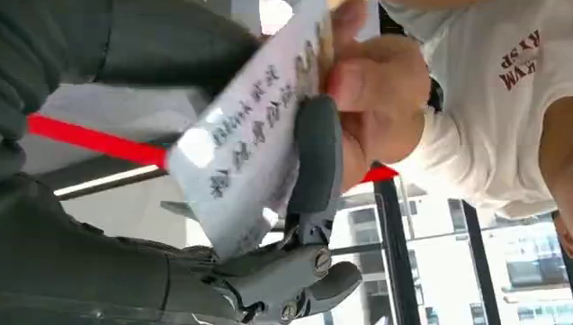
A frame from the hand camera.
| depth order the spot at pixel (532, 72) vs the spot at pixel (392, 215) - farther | The spot at pixel (392, 215). |
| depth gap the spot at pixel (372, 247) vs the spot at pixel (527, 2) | 2.71 m. |
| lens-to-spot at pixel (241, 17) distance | 1.30 m. |
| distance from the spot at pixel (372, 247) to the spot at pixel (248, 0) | 2.45 m. |
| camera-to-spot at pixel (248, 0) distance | 1.37 m. |
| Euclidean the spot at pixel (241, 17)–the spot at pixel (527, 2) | 0.93 m. |
